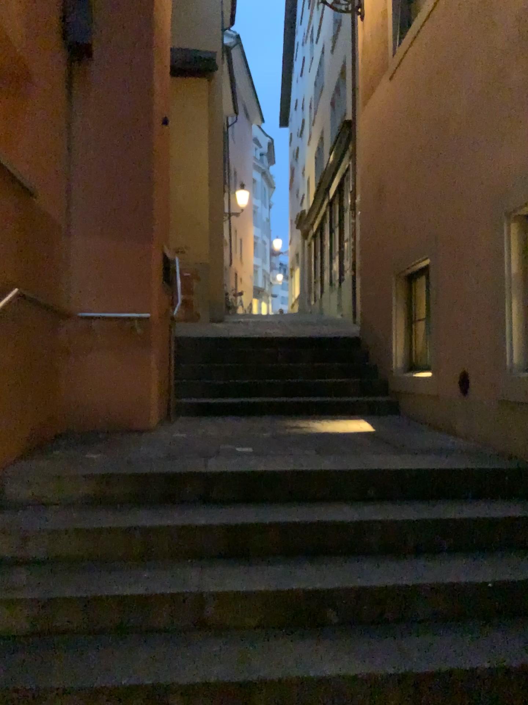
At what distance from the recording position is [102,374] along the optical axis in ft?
13.9

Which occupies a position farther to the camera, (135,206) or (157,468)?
(135,206)

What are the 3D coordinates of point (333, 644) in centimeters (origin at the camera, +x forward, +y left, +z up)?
(210, -25, -107)

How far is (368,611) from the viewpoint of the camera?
89.6 inches

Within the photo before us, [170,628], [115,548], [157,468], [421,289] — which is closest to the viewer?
[170,628]

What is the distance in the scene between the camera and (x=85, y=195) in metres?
4.25

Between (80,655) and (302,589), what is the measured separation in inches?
32.9

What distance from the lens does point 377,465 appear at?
302 centimetres

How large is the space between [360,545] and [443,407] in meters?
1.92

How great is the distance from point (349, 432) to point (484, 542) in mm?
1489

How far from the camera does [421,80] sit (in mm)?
4727

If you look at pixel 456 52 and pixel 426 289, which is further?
pixel 426 289

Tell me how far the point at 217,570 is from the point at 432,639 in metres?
0.84

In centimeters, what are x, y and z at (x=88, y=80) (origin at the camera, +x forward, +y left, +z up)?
(430, 128, 193)

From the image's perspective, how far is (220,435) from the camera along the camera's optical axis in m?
3.84

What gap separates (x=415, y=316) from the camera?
484cm

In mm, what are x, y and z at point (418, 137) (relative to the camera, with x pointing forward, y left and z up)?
(4762, -1256, 1675)

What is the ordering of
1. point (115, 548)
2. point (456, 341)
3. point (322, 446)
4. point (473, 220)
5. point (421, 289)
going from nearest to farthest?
point (115, 548), point (322, 446), point (473, 220), point (456, 341), point (421, 289)

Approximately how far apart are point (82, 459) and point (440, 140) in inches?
131

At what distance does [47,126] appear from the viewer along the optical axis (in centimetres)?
389

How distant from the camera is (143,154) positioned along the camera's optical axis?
434cm

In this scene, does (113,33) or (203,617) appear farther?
(113,33)

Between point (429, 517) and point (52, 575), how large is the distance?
1.65 meters
